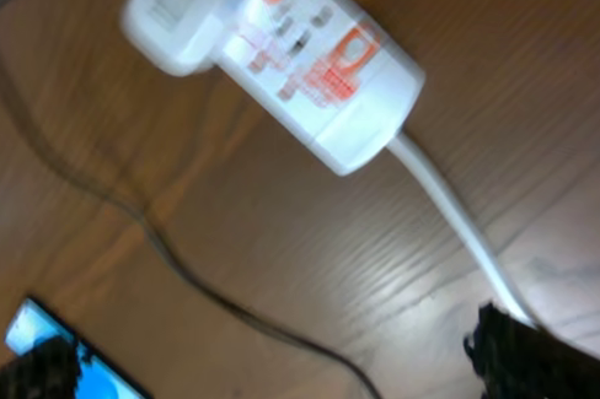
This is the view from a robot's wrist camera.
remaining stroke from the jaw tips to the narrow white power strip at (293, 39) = 15.7 cm
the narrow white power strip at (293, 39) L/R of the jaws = Right
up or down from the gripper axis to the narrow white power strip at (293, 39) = Up
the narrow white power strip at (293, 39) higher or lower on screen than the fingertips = Higher
